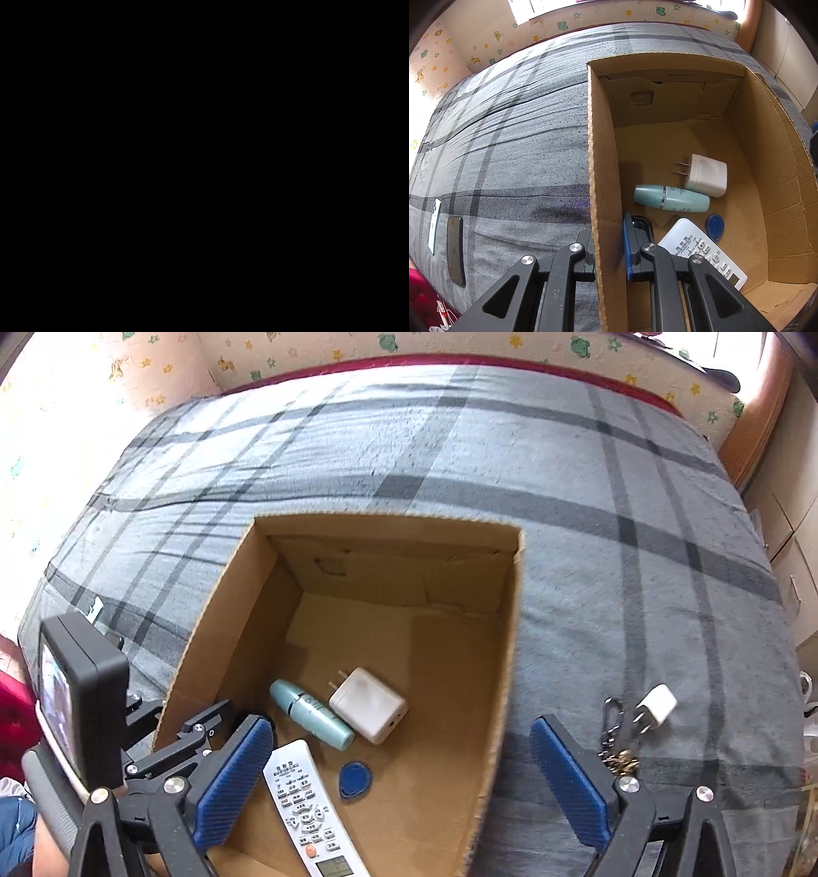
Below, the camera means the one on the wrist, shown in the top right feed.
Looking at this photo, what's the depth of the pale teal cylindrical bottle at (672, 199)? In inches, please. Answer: Estimated at 6.1 inches.
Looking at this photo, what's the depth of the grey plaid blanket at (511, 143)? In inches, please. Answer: Estimated at 10.5 inches.
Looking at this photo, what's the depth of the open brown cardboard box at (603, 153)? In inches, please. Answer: Estimated at 4.2 inches.
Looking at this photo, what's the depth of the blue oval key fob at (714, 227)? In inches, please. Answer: Estimated at 5.9 inches.
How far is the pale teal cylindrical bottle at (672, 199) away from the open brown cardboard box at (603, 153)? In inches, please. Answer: Straight line: 3.7 inches.
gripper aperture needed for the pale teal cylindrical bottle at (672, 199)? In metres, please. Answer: 0.025 metres
